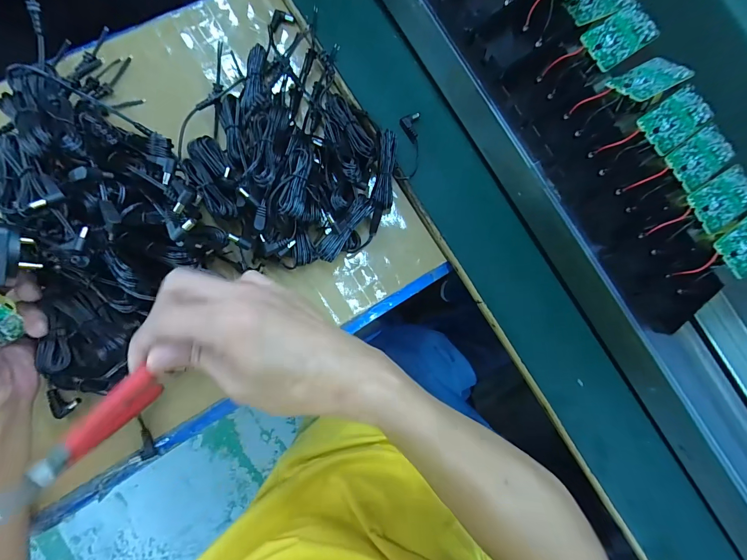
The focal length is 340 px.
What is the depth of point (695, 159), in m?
0.289
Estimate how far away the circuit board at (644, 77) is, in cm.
29.4
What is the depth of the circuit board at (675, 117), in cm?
29.1
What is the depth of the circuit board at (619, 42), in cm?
29.3
